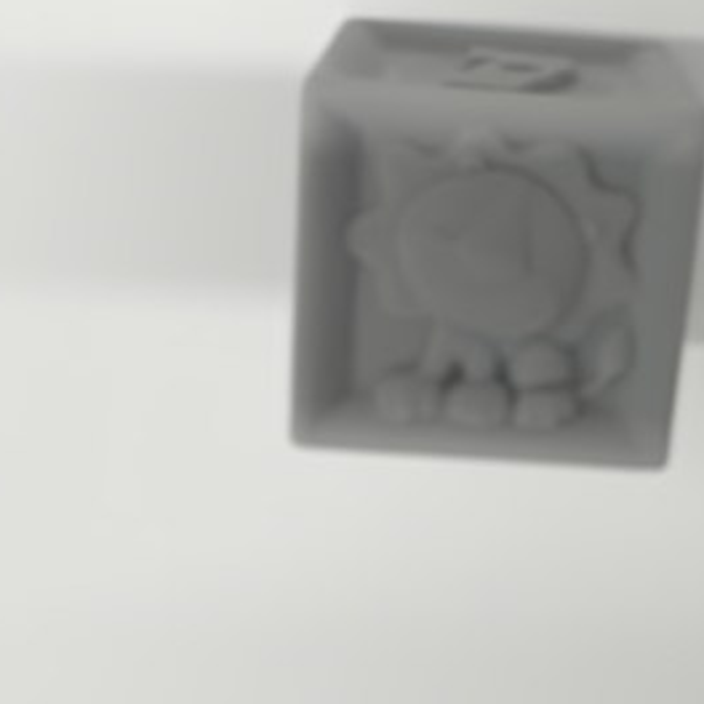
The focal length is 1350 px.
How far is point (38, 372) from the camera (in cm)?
24.7
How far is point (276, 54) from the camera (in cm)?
22.9
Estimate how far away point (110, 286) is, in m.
0.242
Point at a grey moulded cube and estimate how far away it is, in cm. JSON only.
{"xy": [502, 180], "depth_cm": 18.1}
